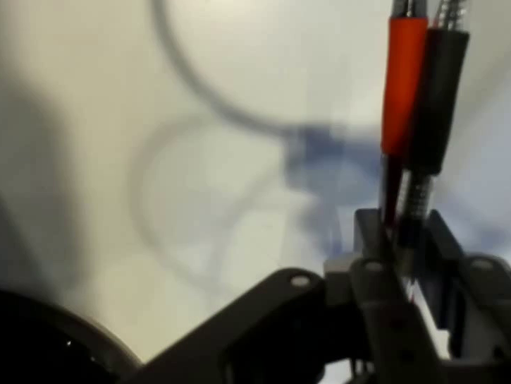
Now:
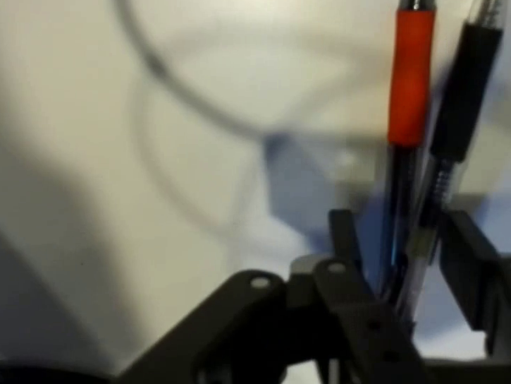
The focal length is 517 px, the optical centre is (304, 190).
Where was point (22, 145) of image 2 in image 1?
[14, 72]
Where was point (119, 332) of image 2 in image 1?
[66, 266]
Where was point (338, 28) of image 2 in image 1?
[313, 24]
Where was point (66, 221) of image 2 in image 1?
[39, 149]
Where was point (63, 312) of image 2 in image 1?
[15, 236]
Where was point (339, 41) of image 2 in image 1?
[311, 34]
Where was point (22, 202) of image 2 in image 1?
[0, 125]
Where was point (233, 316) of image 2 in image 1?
on the gripper
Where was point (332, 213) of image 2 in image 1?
moved
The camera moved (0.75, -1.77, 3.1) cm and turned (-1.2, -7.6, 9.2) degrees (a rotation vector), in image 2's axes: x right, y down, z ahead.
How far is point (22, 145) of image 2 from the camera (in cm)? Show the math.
In image 1: (14, 72)
Lens distortion: small
Without the rotation = (14, 72) rotated by (1.2, 7.6, -9.2) degrees = (83, 108)
Disparity in x = 83 - 22 = 61 px
Pixels from centre = 83 - 304 = -221 px
Depth = (focal length * move right - pixels from centre * move ahead) / disparity = (517 * 0.75 - (-221) * 3.1) / 61 = (387.75 - (-685.1)) / 61 = 1072.85 / 61 = 17.6 cm
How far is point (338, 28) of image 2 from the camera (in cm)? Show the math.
In image 1: (313, 24)
Lens distortion: small
Without the rotation = (313, 24) rotated by (1.2, 7.6, -9.2) degrees = (354, 6)
Disparity in y = 6 - 28 = -22 px
Pixels from centre = 6 - 190 = -184 px
Depth = (focal length * move down - pixels from centre * move ahead) / disparity = (517 * (-1.77) - (-184) * 3.1) / (-22) = (-915.09 - (-570.4)) / (-22) = -344.69 / (-22) = 15.7 cm
